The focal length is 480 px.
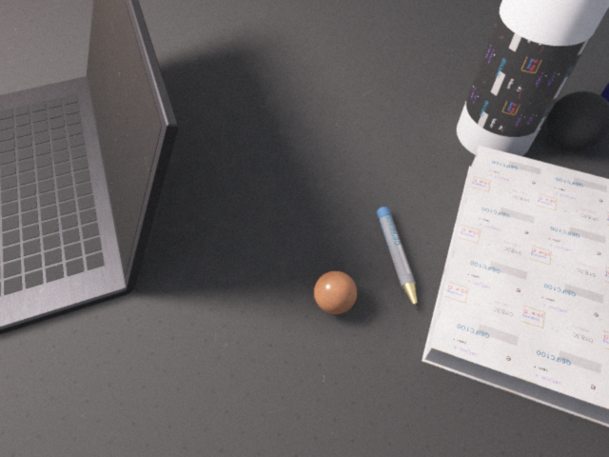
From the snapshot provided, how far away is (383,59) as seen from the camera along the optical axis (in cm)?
66.5

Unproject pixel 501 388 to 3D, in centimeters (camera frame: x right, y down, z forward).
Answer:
(17.0, 13.8, 41.6)

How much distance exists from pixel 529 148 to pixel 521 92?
0.375 feet

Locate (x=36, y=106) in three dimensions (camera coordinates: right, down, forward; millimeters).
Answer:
(-329, -150, 593)

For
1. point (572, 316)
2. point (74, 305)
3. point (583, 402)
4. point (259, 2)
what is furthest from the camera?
point (259, 2)

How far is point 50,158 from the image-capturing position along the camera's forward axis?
54.5 cm

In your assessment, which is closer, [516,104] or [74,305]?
[74,305]

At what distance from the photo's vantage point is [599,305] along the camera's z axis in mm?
422

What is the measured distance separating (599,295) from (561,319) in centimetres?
4.6

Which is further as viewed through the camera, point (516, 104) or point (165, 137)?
point (516, 104)

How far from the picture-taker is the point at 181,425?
0.400 m

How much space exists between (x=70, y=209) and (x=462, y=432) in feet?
1.423

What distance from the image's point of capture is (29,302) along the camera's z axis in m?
0.448

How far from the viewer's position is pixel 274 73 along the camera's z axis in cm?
64.7

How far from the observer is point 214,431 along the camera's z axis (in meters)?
0.397

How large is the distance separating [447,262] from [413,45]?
0.354m

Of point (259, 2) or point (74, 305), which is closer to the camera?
point (74, 305)

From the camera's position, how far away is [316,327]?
448 millimetres

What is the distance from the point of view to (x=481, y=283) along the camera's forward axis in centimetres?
43.4

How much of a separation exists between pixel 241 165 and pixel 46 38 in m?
0.380

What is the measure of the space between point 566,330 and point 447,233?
0.146m

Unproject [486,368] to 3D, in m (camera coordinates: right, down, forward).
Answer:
(0.151, 0.116, 0.400)

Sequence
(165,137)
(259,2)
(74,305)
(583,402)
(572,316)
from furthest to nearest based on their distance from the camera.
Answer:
(259,2)
(74,305)
(572,316)
(583,402)
(165,137)
